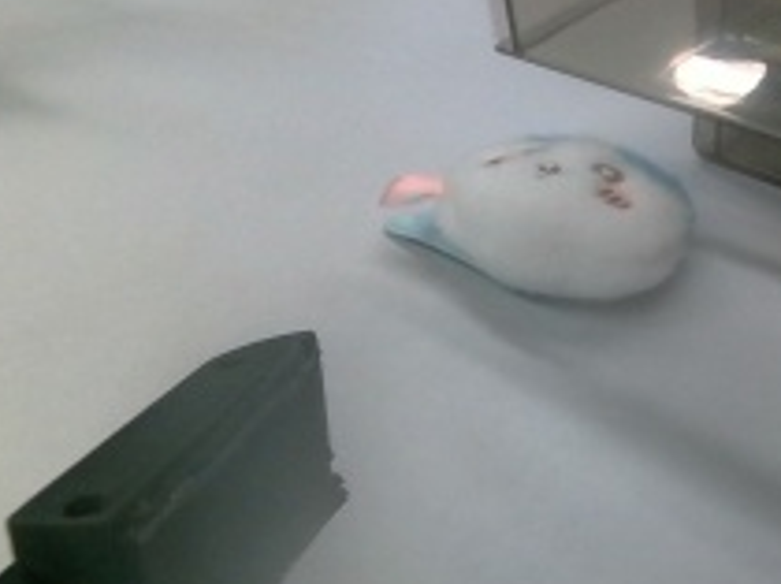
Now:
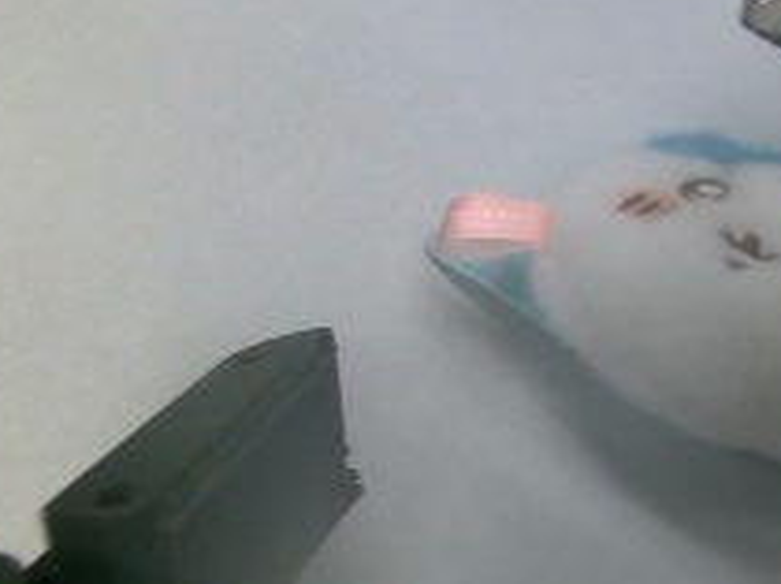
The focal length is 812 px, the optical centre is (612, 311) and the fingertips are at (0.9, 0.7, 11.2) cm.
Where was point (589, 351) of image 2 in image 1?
[469, 249]
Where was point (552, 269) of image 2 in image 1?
[448, 207]
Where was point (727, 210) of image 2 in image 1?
[543, 155]
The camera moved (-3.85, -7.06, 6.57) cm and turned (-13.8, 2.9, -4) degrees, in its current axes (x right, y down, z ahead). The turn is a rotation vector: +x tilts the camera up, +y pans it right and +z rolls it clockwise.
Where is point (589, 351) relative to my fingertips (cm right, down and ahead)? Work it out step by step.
Same point in image 1: (469, 249)
Lens distortion: small
Without the rotation = (469, 249) rotated by (13.8, -2.9, 4) degrees = (430, 31)
Shift in y = 31 - 351 = -320 px
Pixels from centre = 31 - 311 = -280 px
Depth = (focal length × move down - pixels from centre × move ahead) / shift = (812 × (-7.06) - (-280) × 6.57) / (-320) = (-5732.72 - (-1839.6)) / (-320) = -3893.12 / (-320) = 12.2 cm
Right of the camera = (x - centre x) × depth / focal length = (589 - 612) × 12.2 / 812 = -0.3 cm
Down from the camera = (y - centre y) × depth / focal length = (351 - 311) × 12.2 / 812 = 0.6 cm
Offset = (right, down, depth) - fingertips = (-0.3, 0.6, 12.2) - (0.9, 0.7, 11.2) = (-1.2, -0.1, 1.0) cm
Would the fingertips close on that exact spot? maybe
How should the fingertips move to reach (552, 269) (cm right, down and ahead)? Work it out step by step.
Same point in image 1: (448, 207)
Lens distortion: small
Without the rotation = (448, 207) rotated by (13.8, -2.9, 4) degrees = (408, -19)
Shift in y = -19 - 269 = -288 px
Pixels from centre = -19 - 311 = -330 px
Depth = (focal length × move down - pixels from centre × move ahead) / shift = (812 × (-7.06) - (-330) × 6.57) / (-288) = (-5732.72 - (-2168.1)) / (-288) = -3564.62 / (-288) = 12.4 cm
Right of the camera = (x - centre x) × depth / focal length = (552 - 612) × 12.4 / 812 = -0.9 cm
Down from the camera = (y - centre y) × depth / focal length = (269 - 311) × 12.4 / 812 = -0.6 cm
Offset = (right, down, depth) - fingertips = (-0.9, -0.6, 12.4) - (0.9, 0.7, 11.2) = (-1.8, -1.3, 1.2) cm
Would the fingertips close on that exact spot? no
